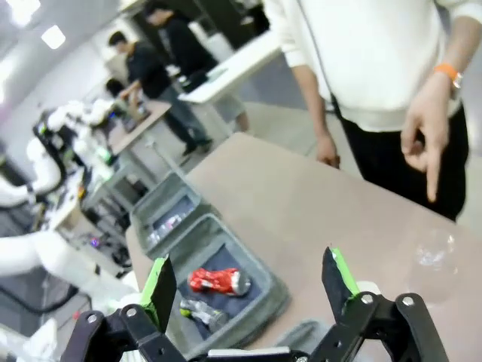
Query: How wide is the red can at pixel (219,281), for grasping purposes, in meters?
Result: 0.045 meters
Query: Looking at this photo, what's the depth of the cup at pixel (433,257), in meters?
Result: It's about 0.369 meters away.
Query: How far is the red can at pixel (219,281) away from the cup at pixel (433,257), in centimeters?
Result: The distance is about 40.5 centimeters.
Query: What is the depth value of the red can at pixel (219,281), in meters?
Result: Approximately 0.532 meters.
